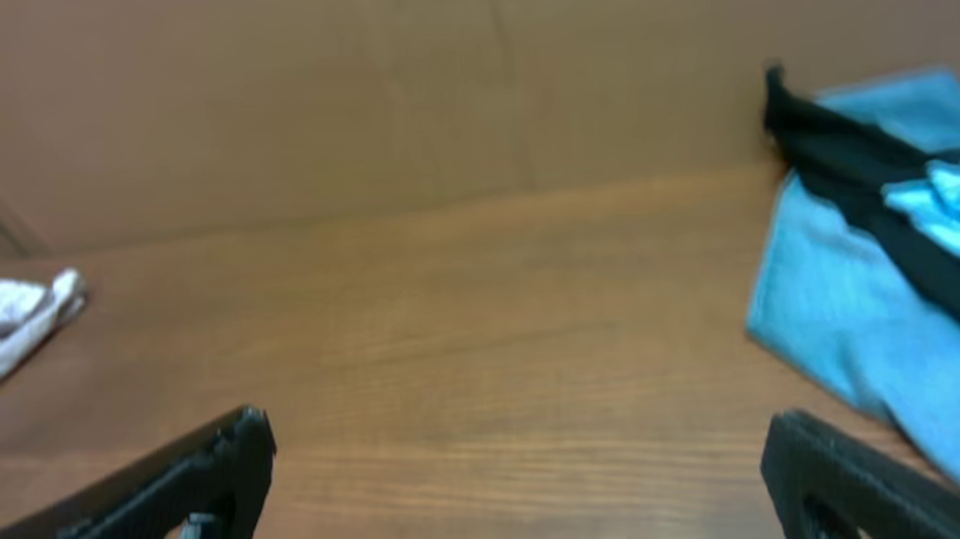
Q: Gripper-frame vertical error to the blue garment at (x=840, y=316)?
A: Go 138 millimeters down.
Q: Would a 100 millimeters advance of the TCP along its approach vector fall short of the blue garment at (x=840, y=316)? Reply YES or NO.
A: YES
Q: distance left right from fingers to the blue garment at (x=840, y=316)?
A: Close to 234 millimeters to the right.
